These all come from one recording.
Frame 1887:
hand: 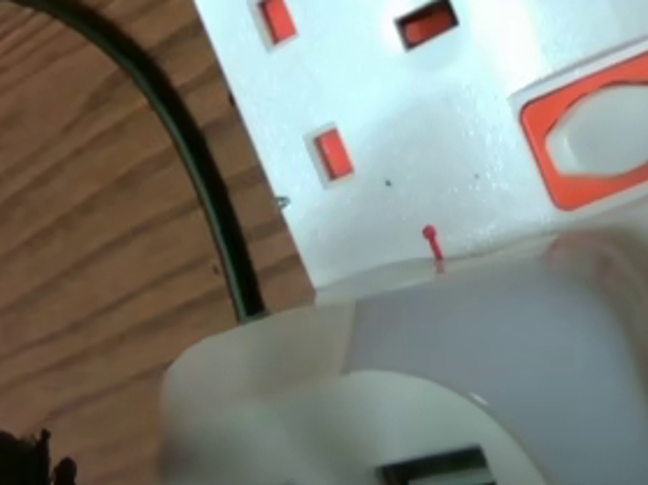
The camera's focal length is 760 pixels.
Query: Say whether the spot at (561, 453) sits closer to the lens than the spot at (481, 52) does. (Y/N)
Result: Y
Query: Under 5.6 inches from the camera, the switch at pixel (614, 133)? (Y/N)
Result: Y
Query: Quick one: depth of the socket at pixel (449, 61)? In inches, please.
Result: around 4.0 inches
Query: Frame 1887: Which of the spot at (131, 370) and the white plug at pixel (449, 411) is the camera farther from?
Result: the spot at (131, 370)
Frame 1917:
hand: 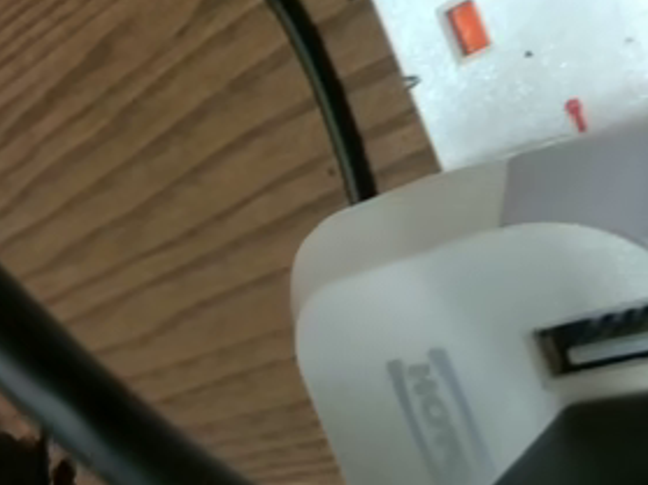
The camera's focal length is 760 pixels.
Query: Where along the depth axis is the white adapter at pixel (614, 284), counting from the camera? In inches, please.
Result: around 2.6 inches
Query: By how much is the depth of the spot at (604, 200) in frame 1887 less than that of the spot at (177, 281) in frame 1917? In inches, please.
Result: 4.0 inches
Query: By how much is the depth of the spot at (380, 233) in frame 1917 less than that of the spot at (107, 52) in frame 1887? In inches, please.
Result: 2.9 inches
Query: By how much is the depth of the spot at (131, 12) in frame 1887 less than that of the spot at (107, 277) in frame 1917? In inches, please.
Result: 2.1 inches
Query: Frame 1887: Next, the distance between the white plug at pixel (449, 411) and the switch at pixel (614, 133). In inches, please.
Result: around 1.7 inches
